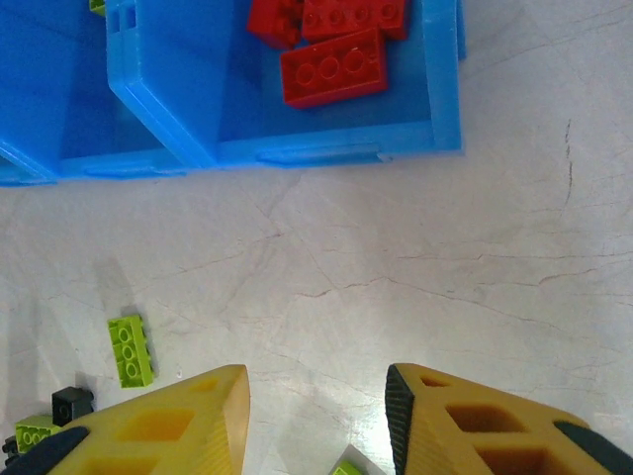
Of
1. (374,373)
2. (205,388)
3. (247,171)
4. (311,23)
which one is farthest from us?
(247,171)

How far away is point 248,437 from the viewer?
1.027 ft

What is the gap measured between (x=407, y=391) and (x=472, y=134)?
0.194m

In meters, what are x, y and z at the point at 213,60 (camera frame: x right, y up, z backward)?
(-0.059, 0.106, -0.230)

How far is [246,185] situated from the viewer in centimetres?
29.6

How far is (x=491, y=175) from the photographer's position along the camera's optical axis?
0.743ft

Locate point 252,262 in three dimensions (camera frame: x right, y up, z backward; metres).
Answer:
(-0.045, -0.018, -0.299)

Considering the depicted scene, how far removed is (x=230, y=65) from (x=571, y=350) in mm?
263

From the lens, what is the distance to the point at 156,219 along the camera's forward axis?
0.337 metres

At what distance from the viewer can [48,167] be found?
293mm

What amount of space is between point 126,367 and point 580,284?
355 millimetres

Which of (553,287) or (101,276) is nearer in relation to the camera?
(553,287)

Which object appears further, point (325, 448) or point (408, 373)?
point (325, 448)

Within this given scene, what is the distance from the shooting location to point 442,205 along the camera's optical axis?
0.239 m

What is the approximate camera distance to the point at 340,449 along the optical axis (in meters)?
0.280

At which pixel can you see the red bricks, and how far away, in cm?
(334,65), 23.7 cm

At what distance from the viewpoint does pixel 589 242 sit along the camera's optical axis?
209 mm
